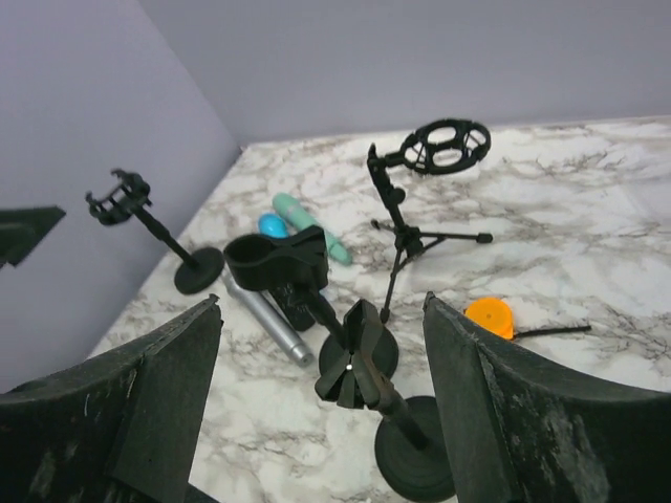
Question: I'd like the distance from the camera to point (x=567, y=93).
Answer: 25.8 in.

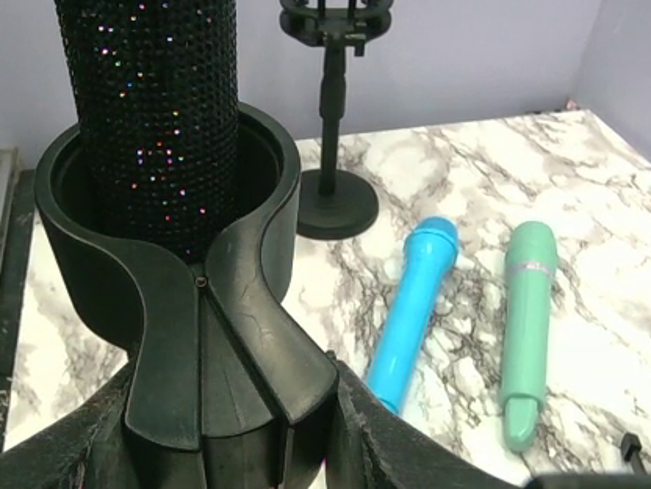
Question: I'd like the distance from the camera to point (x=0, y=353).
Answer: 19.6 in.

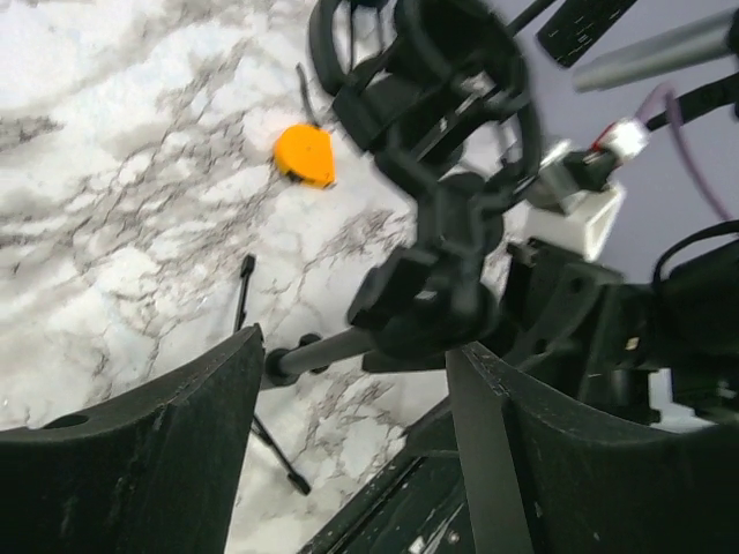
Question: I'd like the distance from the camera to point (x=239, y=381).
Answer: 4.9 in.

